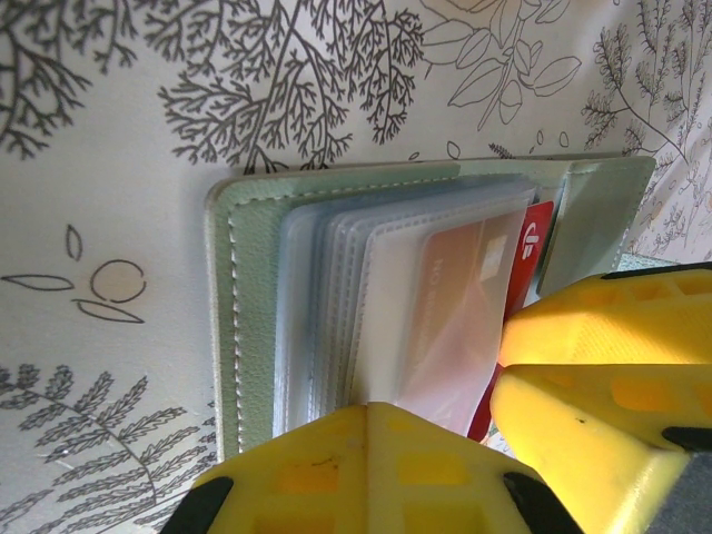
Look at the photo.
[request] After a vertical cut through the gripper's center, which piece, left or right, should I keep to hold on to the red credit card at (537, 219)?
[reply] right
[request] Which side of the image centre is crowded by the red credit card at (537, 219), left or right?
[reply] right
